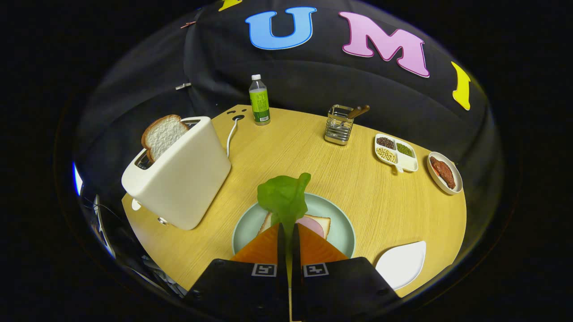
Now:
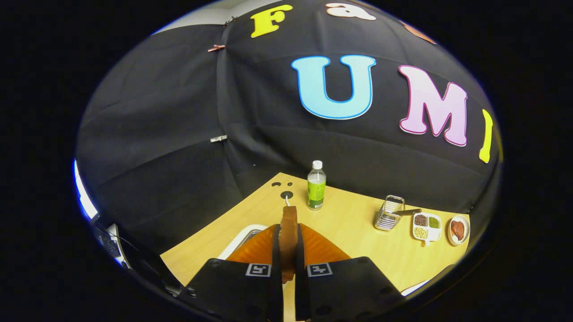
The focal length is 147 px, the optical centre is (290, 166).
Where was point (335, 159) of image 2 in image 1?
[285, 84]
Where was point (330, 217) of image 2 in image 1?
[276, 129]
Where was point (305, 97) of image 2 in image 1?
[254, 38]
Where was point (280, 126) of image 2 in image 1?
[235, 65]
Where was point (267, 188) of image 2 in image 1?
[222, 115]
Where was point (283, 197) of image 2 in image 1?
[234, 119]
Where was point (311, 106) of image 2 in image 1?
[259, 43]
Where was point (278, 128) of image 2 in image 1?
[233, 67]
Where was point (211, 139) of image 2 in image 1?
[176, 87]
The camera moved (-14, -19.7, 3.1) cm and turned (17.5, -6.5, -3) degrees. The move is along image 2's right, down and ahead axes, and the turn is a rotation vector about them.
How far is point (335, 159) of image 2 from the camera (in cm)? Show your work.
Same point in image 1: (285, 84)
Lens distortion: too large to triangulate
Depth ≈ 63.7 cm
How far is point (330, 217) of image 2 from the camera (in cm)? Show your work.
Same point in image 1: (276, 129)
Lens distortion: too large to triangulate
Depth ≈ 49.0 cm
